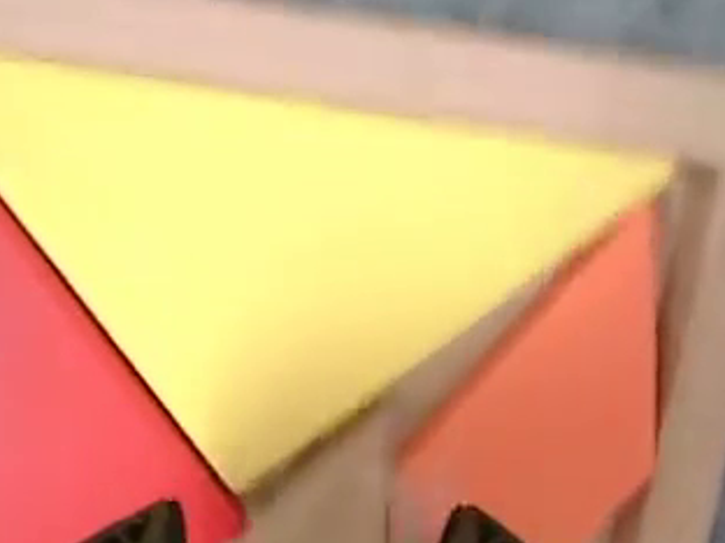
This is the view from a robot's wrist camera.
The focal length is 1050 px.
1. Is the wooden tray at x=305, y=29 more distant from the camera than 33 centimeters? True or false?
false
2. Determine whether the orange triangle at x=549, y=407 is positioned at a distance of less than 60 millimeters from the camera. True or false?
false
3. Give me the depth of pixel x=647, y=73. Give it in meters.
0.14
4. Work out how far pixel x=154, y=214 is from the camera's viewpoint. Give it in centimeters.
13
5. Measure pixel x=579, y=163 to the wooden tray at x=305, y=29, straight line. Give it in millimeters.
39
